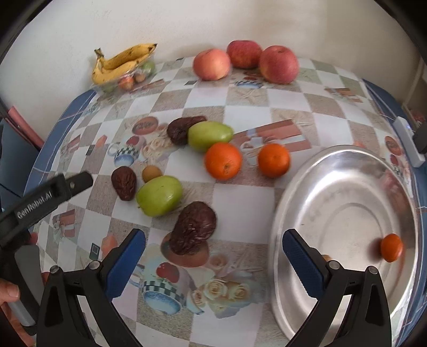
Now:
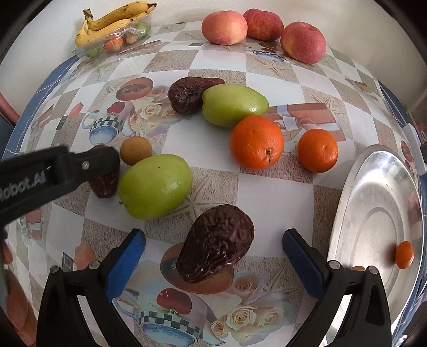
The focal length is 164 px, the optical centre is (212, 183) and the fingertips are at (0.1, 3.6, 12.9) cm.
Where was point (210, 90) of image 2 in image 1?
[191, 128]
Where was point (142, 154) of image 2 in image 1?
[152, 174]
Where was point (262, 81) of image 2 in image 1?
[237, 111]
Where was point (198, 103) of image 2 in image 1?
[186, 137]
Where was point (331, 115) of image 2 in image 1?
[296, 128]
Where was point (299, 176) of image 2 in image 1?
[261, 182]
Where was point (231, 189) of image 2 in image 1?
[209, 194]
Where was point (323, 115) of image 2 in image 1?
[288, 130]
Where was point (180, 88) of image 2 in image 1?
[173, 127]
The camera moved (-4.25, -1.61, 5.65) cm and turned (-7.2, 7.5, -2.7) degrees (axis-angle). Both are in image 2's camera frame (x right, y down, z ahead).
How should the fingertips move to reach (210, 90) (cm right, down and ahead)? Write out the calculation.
In image 1: (191, 128)
Lens distortion: noticeable, but triangulation still works here
Without the rotation = (191, 128) rotated by (7.2, -7.5, 2.7) degrees = (170, 101)
Disparity in x = 170 - 210 = -40 px
Pixels from centre = 170 - 212 = -42 px
Depth = (focal length * move right - pixels from centre * move ahead) / disparity = (164 * (-4.25) - (-42) * 5.65) / (-40) = (-697 - (-237.3)) / (-40) = -459.7 / (-40) = 11.5 cm
Right of the camera ≈ -0.2 cm
Down from the camera ≈ -7.4 cm
From the fingertips = (right, down, depth) - fingertips = (-0.2, -7.4, 11.5) - (0.1, 3.6, 12.9) = (-0.3, -11.0, -1.4) cm
Would closing now pinch that exact spot? no
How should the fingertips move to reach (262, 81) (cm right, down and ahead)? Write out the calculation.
In image 1: (237, 111)
Lens distortion: too large to triangulate
Depth ≈ 15.2 cm
Right of the camera ≈ 5.5 cm
Down from the camera ≈ -11.4 cm
From the fingertips = (right, down, depth) - fingertips = (5.5, -11.4, 15.2) - (0.1, 3.6, 12.9) = (5.4, -15.0, 2.3) cm
Would closing now pinch that exact spot? no
